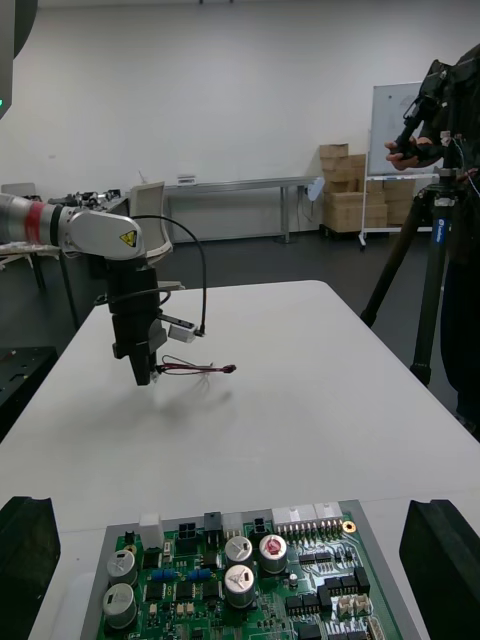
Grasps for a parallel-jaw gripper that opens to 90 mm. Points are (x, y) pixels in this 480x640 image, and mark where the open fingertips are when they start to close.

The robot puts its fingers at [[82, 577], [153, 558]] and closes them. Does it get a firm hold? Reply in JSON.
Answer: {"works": false, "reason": "slips"}

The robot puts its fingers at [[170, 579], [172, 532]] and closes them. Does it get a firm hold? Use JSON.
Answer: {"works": false, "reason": "finger_hits_object"}

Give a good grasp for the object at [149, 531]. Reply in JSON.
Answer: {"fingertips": [[152, 570], [160, 507]]}

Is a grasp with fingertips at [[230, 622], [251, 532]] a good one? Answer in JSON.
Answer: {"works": true}

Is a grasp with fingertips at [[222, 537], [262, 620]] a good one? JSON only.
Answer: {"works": true}

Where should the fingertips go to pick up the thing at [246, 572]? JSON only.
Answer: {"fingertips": [[209, 577], [304, 572]]}

